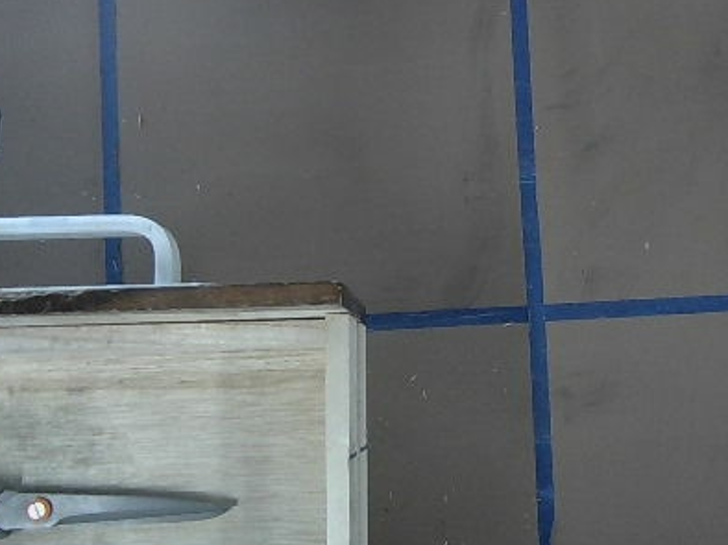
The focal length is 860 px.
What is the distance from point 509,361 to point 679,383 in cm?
9.9

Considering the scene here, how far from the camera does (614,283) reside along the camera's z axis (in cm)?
48.4

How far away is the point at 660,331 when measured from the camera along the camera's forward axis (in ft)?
1.57

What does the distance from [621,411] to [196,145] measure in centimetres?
29.1

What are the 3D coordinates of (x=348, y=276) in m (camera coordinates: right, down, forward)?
(-0.009, 0.002, 0.501)

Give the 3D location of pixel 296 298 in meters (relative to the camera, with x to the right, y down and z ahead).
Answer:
(-0.025, 0.010, 0.322)

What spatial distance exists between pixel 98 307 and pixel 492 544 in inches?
10.62

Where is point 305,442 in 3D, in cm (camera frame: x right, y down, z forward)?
(-2.5, 7.4, 37.6)

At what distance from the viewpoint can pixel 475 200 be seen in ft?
1.62

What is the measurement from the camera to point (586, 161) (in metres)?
0.49

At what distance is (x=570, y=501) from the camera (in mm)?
481

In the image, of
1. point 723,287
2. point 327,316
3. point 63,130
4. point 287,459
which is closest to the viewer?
point 327,316

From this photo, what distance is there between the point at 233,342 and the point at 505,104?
0.756 feet

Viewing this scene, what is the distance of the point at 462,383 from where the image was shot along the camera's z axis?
1.609 ft

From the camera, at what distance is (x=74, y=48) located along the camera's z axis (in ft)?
1.72

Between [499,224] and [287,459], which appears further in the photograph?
[499,224]

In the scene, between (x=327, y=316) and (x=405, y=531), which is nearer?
(x=327, y=316)

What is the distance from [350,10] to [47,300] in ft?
0.86

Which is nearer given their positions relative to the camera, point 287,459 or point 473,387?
point 287,459

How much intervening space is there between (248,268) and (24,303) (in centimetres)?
18.1

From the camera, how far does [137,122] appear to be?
51.8 cm

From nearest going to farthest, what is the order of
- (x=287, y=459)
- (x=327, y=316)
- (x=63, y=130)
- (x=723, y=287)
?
(x=327, y=316), (x=287, y=459), (x=723, y=287), (x=63, y=130)

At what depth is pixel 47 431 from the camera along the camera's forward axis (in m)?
0.39
